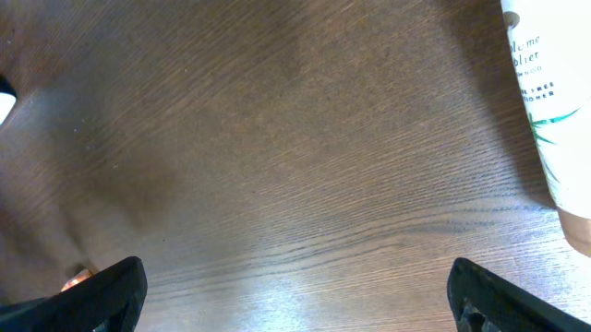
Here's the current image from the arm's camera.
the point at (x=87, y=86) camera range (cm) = 28.4
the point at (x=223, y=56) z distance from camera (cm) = 22.4
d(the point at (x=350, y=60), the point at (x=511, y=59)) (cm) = 8.9
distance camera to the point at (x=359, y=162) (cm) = 21.7
